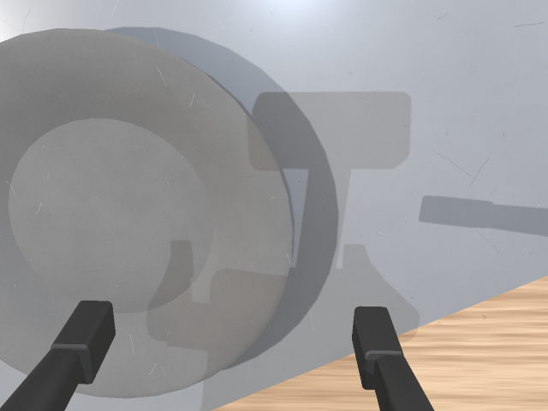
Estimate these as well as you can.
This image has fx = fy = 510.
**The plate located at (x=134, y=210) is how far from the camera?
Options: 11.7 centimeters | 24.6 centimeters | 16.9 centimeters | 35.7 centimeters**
24.6 centimeters

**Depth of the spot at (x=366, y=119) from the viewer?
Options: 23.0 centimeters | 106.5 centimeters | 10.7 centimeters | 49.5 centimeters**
23.0 centimeters

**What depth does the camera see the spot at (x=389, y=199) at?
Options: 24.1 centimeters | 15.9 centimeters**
24.1 centimeters

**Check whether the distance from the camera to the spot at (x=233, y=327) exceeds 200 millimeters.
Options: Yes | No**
Yes

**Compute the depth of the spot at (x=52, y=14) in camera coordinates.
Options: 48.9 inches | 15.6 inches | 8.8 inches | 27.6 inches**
8.8 inches

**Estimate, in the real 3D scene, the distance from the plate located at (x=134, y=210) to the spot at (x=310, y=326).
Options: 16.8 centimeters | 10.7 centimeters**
10.7 centimeters

